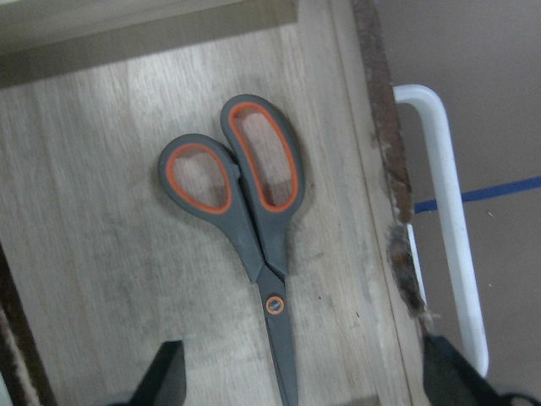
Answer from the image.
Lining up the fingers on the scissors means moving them 23 mm to the left and 39 mm up.
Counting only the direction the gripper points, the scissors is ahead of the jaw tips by 71 mm.
